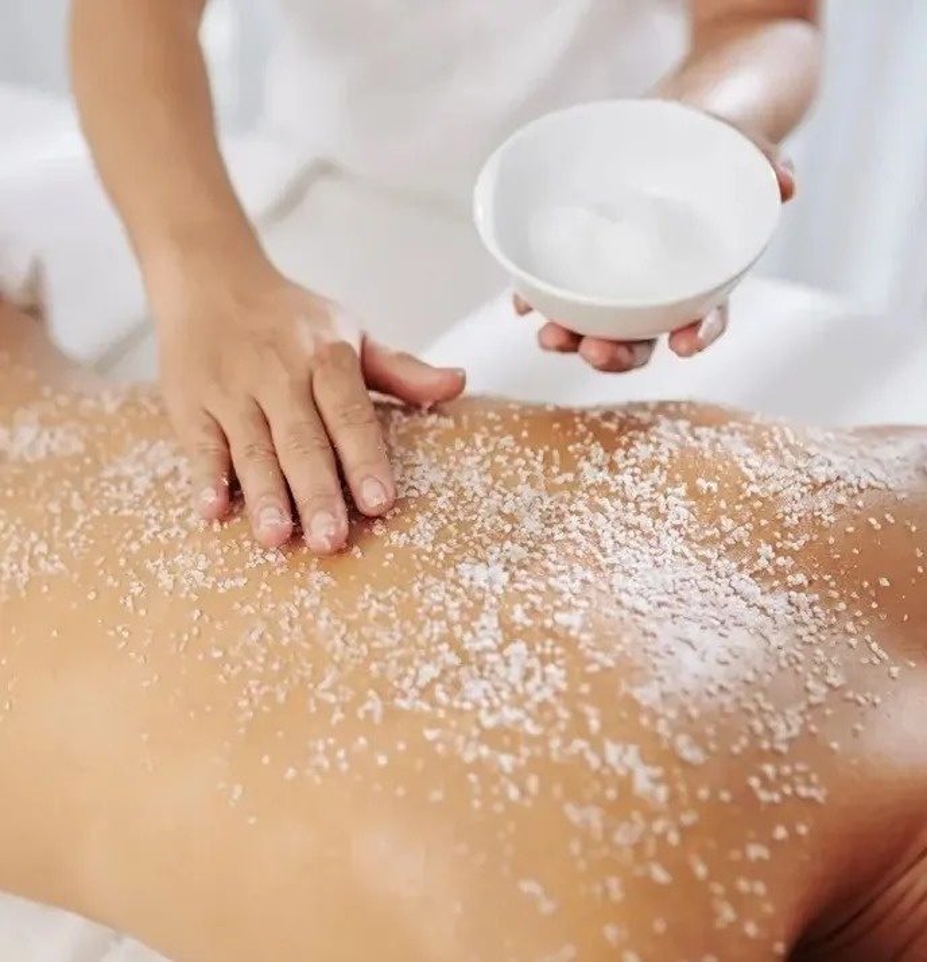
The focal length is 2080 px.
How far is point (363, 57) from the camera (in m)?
1.28
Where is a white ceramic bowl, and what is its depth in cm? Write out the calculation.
Pixel: (625, 213)
Edges: (477, 221), (779, 208)
Span in pixels = √((779 - 477)² + (221 - 208)²) = 302 px
True span ≈ 14.3 cm
Distance = focal length · true span / span in pixels = 2080 · 14.3 / 302 = 98.5 cm
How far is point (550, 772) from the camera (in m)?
0.81
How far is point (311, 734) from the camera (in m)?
0.84
